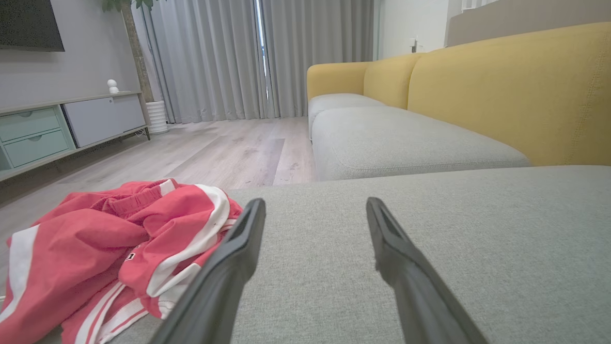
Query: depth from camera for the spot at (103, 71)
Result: Its depth is about 102.4 inches.
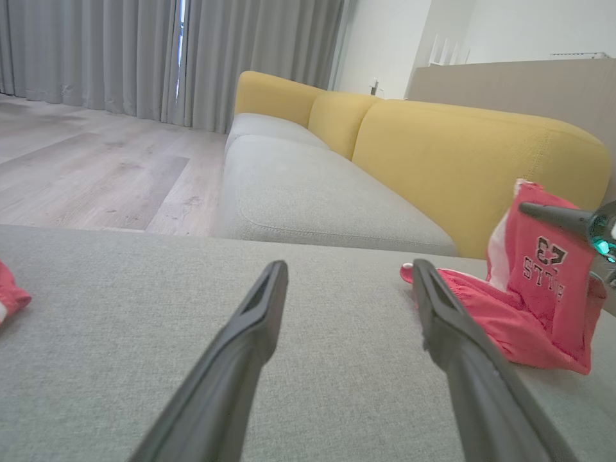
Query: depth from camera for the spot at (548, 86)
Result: Its depth is about 36.6 inches.
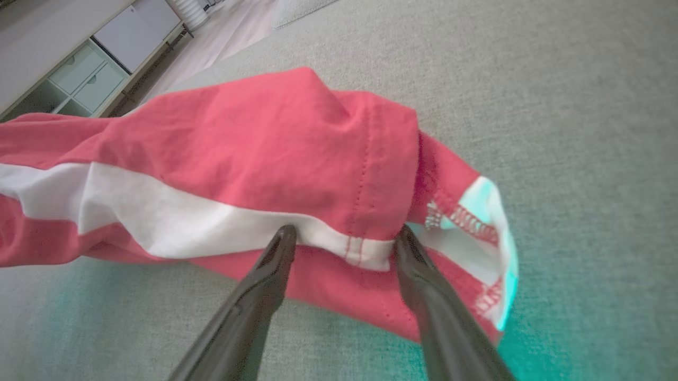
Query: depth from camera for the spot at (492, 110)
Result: Its depth is about 4.9 inches.
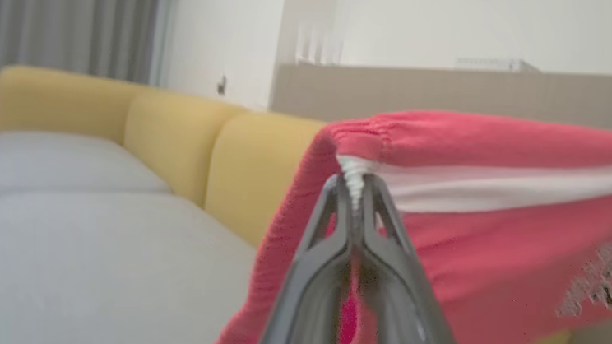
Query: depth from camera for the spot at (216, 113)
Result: Its depth is about 60.8 inches.
